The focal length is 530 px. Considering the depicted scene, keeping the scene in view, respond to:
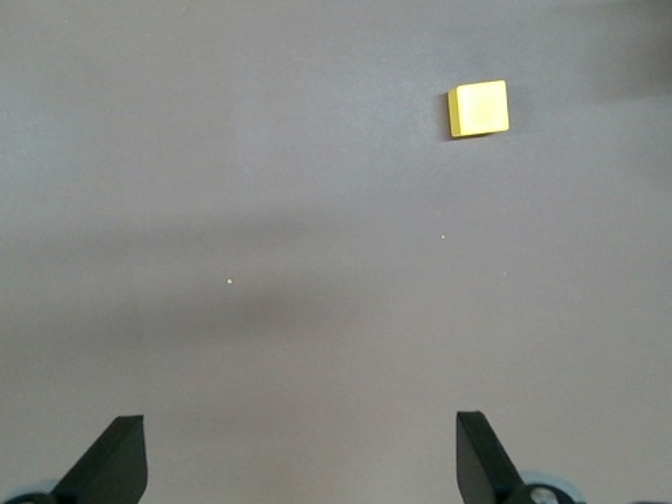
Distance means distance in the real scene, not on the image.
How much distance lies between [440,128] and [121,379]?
469mm

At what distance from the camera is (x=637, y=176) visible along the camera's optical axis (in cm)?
57.9

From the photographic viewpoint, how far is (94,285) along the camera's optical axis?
606 mm

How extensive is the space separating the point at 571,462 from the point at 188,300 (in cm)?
49.7

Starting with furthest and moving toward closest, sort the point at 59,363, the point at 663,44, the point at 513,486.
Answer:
the point at 59,363, the point at 663,44, the point at 513,486

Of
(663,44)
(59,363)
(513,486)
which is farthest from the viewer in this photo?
(59,363)

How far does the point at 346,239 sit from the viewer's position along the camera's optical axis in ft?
1.951

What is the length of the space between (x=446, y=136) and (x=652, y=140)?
22.7 centimetres

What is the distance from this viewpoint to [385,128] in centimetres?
57.2

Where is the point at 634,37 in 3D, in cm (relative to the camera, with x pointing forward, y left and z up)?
(55.1, -31.9, 23.0)

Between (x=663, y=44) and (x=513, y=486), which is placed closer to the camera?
(x=513, y=486)

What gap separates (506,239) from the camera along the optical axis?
0.593 metres

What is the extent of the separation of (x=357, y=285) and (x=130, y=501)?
0.473 metres

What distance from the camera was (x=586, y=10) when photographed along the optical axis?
0.546 meters

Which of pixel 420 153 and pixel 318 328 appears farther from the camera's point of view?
pixel 318 328

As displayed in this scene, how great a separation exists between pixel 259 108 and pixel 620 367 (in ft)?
1.677

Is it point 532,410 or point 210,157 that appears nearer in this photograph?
point 210,157

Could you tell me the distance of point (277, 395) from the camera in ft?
2.068

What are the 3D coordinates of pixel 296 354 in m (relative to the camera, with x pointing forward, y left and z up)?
(0.621, 0.046, -0.120)

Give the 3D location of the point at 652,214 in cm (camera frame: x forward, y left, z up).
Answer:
(58.6, -35.5, 4.2)

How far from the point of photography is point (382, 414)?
0.634 m

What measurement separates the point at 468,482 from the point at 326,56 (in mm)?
501

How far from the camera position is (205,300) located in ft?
1.997
